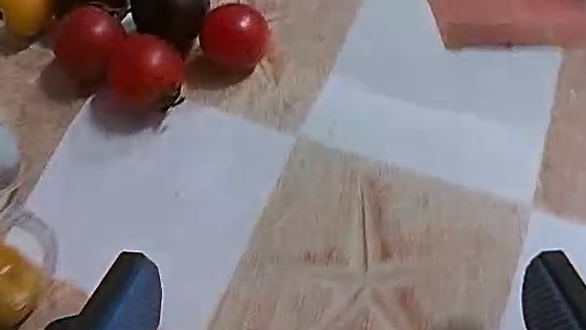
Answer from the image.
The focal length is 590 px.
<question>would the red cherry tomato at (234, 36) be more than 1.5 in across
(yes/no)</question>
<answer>No</answer>
